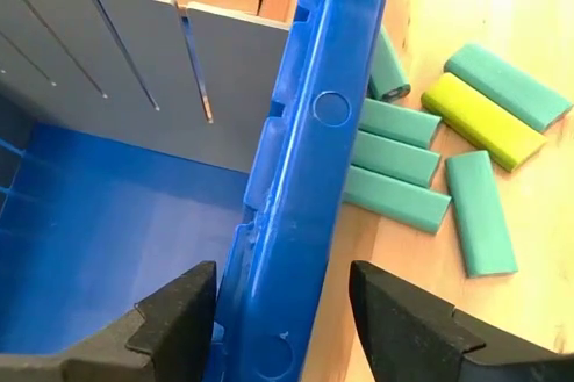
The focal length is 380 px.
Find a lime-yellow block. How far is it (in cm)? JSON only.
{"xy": [495, 131], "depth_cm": 23.0}
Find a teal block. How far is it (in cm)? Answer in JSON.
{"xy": [479, 214], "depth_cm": 22.4}
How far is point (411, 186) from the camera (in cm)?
24.4
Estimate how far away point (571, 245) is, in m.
0.217
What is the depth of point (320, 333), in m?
0.255
